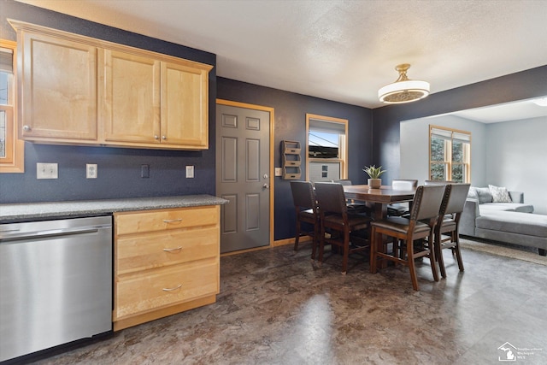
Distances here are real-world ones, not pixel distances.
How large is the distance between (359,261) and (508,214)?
9.33 ft

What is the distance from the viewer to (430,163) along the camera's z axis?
536 centimetres

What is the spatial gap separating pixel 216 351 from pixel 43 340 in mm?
1046

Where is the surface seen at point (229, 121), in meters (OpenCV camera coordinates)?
(-0.61, -0.84, 3.47)

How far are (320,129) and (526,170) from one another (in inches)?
221

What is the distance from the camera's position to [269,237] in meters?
3.87

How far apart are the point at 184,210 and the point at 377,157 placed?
4.13 meters

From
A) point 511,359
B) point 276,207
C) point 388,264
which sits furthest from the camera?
point 276,207

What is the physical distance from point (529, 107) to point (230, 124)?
19.5ft

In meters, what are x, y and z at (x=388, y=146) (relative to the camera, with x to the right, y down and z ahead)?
(2.18, -0.68, 4.77)

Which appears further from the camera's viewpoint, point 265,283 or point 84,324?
point 265,283

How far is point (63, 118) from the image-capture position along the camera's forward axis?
185 centimetres

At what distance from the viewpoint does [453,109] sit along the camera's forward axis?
3816 mm

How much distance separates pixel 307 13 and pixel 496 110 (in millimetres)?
5621

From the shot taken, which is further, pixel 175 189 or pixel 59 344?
pixel 175 189

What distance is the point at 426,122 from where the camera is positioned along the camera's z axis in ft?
17.1

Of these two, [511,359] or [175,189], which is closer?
[511,359]

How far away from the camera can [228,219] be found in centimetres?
351

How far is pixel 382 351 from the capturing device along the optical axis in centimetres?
161

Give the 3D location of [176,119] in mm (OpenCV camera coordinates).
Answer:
(-867, -565, 2250)

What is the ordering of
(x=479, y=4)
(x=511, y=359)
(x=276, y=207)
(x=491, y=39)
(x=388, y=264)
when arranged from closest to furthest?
(x=511, y=359) → (x=479, y=4) → (x=491, y=39) → (x=388, y=264) → (x=276, y=207)

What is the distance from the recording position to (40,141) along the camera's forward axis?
1810mm

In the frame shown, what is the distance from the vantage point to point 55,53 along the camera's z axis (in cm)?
181
